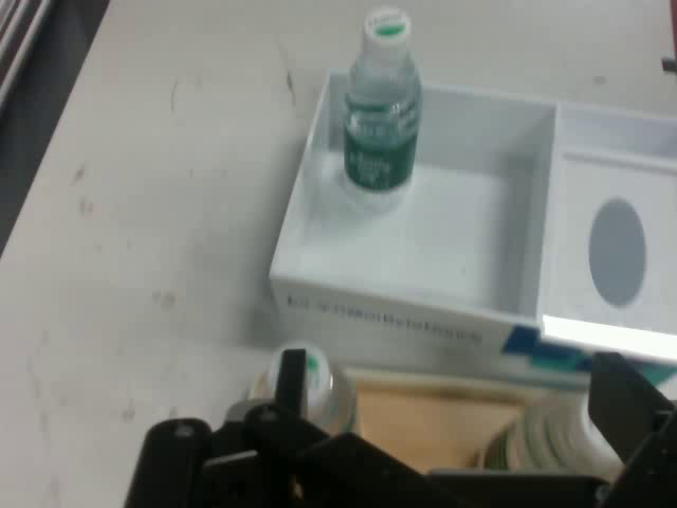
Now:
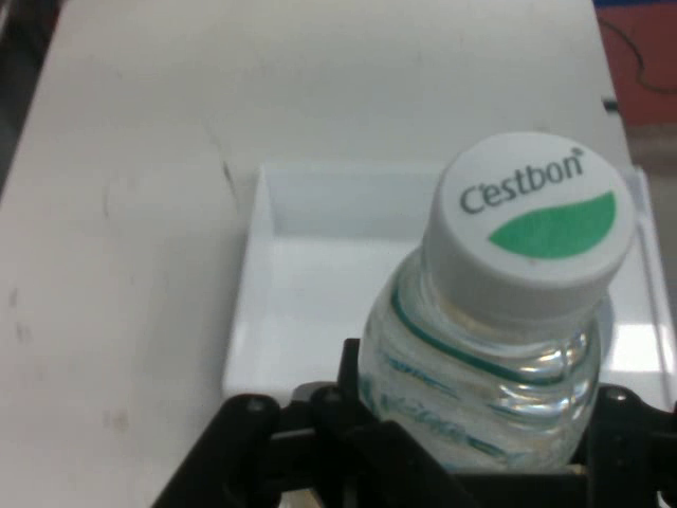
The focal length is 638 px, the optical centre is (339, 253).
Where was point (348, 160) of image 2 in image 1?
hidden
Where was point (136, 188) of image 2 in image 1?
[203, 90]
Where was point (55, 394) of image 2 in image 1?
[112, 265]
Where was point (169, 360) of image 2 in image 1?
[219, 249]
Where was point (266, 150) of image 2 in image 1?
[329, 69]
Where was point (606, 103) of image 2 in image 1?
[665, 63]
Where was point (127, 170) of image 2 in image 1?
[195, 72]
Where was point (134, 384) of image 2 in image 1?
[185, 266]
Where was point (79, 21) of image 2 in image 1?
out of view
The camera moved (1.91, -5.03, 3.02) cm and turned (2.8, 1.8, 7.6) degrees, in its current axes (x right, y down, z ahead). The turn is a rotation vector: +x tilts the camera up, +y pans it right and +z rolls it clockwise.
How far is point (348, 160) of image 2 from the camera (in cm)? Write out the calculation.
Match in image 1: hidden, so can't triangulate
Depth by eye ~ 61.7 cm
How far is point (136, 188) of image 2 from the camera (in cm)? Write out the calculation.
Match in image 1: (203, 90)
Lens distortion: small
With the camera's turn undone = (203, 90) rotated by (-2.8, -1.8, -7.6) degrees = (165, 142)
Shift in y = 142 - 188 = -46 px
Pixels from centre = 142 - 253 = -111 px
Depth = (focal length * move down - pixels from centre * move ahead) / shift = (638 * (-5.03) - (-111) * 3.02) / (-46) = (-3209.14 - (-335.22)) / (-46) = -2873.92 / (-46) = 62.5 cm
